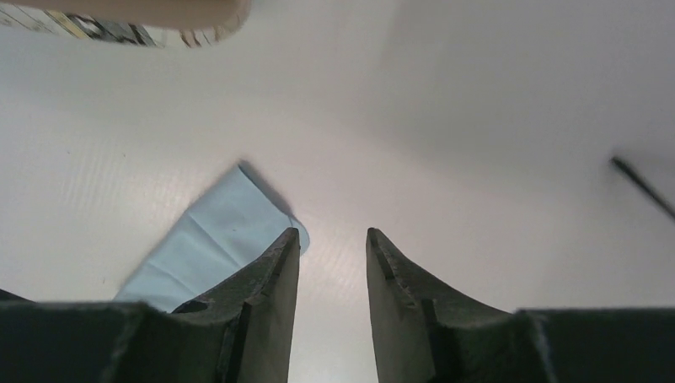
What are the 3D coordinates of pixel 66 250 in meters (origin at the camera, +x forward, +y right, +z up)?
(0.249, -0.188, -0.041)

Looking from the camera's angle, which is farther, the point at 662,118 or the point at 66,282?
the point at 66,282

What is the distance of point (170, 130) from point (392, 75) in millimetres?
138

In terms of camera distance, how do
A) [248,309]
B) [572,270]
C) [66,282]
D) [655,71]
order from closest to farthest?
[248,309] → [655,71] → [572,270] → [66,282]

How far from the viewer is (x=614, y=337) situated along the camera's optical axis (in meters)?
0.032

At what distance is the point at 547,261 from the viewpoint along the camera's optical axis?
0.229m

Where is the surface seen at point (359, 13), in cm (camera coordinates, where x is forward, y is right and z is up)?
(19.9, 1.2, 9.8)

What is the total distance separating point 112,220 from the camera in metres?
0.241

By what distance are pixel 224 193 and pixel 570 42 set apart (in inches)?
8.60

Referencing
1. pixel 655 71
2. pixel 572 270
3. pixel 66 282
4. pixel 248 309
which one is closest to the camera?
pixel 248 309

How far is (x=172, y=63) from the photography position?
21.2 centimetres

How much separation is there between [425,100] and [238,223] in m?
0.139

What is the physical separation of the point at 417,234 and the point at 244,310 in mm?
175

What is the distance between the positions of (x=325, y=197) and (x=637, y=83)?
18.7cm

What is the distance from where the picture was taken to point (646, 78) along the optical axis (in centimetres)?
19.8

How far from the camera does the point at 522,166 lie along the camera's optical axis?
21.5 centimetres

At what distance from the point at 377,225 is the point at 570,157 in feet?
0.394

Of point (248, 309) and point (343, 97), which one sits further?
point (343, 97)

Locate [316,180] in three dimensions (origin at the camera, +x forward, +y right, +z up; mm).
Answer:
(225, -13, 7)

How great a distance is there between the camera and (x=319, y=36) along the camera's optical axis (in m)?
0.203

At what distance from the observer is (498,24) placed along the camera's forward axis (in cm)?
19.6

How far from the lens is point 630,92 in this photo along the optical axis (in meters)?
0.200

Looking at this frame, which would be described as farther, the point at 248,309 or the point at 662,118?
the point at 662,118
